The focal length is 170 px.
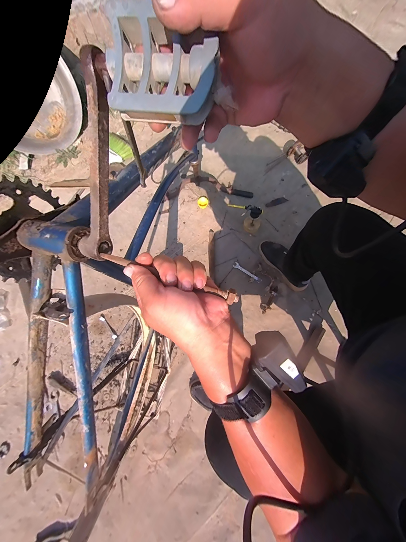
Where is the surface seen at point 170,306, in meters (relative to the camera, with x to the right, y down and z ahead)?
(-0.031, 0.034, 0.166)

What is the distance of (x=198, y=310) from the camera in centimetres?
17.4

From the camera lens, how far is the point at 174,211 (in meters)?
0.928

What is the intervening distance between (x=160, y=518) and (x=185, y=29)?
1126mm

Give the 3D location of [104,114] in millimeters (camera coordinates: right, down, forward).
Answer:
(-93, -147, 163)

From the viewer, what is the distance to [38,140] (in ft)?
3.534

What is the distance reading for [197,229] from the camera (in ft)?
2.908

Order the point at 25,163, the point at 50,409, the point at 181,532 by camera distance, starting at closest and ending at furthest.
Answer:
the point at 181,532 < the point at 50,409 < the point at 25,163

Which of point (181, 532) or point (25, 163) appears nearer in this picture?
point (181, 532)

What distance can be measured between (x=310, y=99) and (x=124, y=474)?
3.608ft

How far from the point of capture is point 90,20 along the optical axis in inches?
40.01

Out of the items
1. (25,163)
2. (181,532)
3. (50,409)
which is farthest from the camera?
(25,163)

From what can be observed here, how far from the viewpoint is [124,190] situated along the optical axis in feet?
1.001

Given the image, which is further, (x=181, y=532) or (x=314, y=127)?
(x=181, y=532)

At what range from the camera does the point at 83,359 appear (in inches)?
9.85

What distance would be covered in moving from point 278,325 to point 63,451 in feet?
3.183

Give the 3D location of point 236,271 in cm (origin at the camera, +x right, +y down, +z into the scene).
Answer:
(15.8, 0.3, 80.3)

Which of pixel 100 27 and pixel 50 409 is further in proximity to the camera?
pixel 100 27

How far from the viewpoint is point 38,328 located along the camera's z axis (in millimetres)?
250

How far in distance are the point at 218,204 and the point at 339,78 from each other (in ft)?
2.568

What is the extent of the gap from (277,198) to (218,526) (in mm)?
1301

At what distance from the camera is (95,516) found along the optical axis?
19.54 inches

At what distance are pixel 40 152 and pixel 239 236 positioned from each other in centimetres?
131.9
